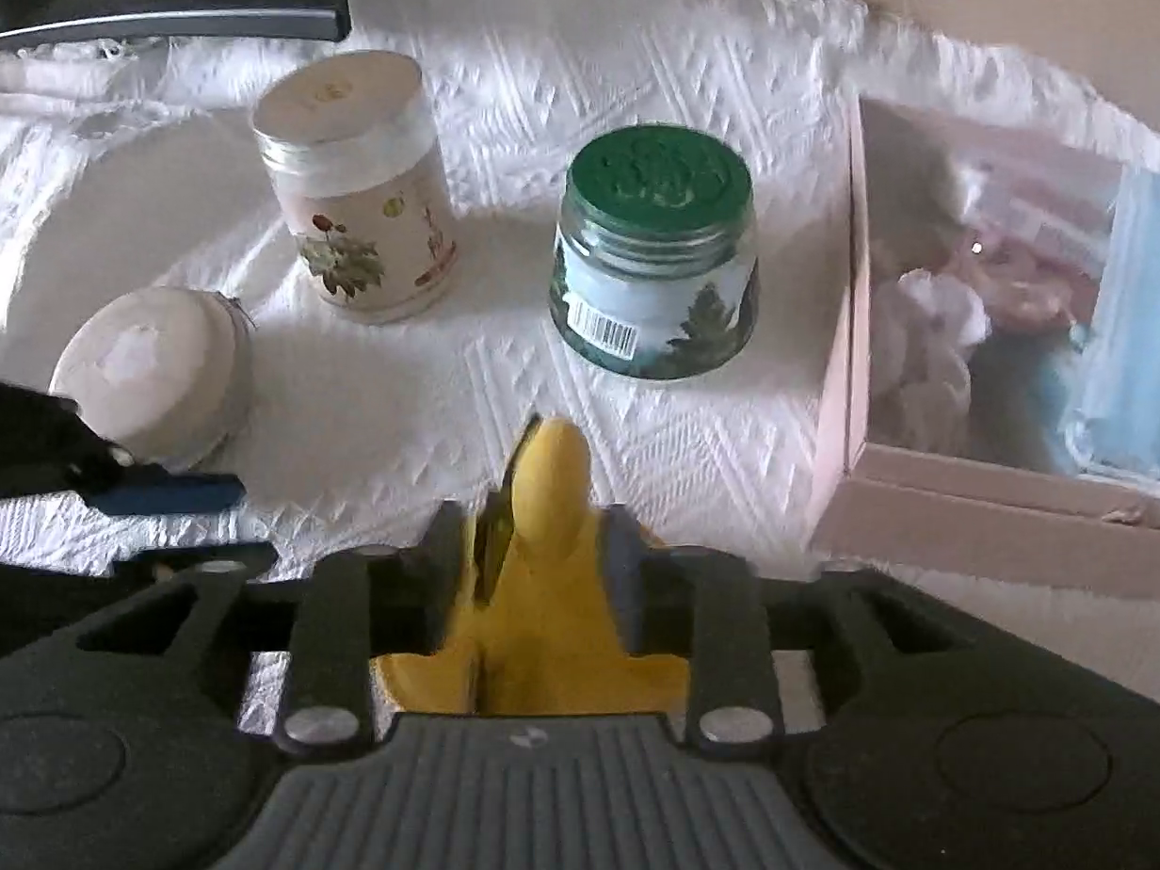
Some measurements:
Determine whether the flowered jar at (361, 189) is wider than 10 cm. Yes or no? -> No.
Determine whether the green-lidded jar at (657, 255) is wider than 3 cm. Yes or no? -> Yes.
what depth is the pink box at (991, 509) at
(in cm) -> ~17.4 cm.
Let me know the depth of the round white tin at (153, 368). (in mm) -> ~256 mm.
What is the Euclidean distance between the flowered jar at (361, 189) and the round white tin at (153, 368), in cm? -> ~11.1 cm.
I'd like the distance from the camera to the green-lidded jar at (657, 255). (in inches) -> ~8.9 in.
